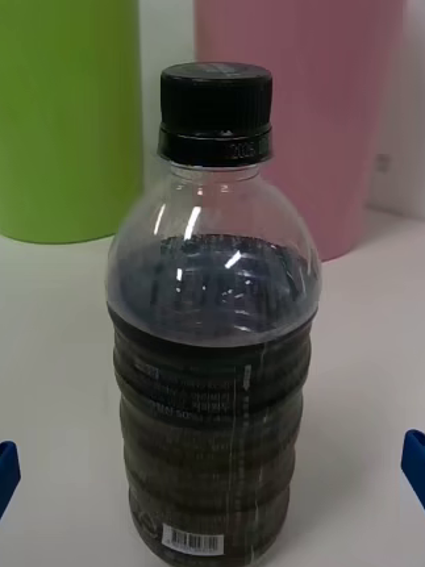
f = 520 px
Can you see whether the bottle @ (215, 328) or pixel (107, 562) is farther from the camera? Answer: pixel (107, 562)
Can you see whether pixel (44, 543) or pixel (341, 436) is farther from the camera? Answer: pixel (341, 436)
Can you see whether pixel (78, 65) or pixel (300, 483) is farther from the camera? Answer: pixel (78, 65)
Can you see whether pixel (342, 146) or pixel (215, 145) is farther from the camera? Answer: pixel (342, 146)
